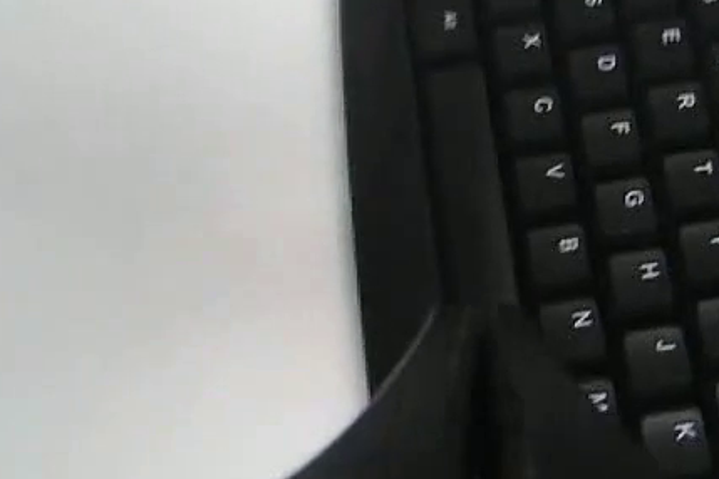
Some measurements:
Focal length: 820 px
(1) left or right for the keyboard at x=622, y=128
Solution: Right, as far as I can tell.
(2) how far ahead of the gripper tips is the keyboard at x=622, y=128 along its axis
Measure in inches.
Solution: Around 4.1in to go.
